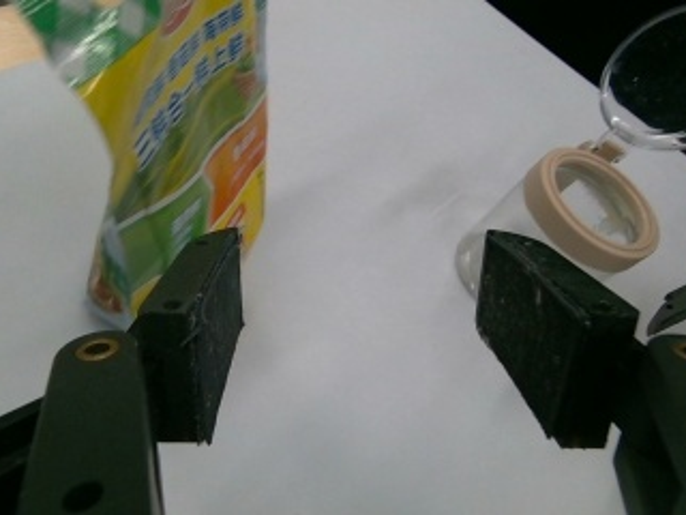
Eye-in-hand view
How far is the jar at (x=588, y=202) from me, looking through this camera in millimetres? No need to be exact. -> Approx. 319 mm.
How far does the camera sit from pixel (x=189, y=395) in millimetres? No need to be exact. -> Approx. 74 mm.
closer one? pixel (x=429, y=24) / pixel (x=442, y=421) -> Pixel (x=442, y=421).
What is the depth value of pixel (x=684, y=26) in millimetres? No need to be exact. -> Approx. 257 mm.
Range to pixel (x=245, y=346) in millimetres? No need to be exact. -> Approx. 255 mm.
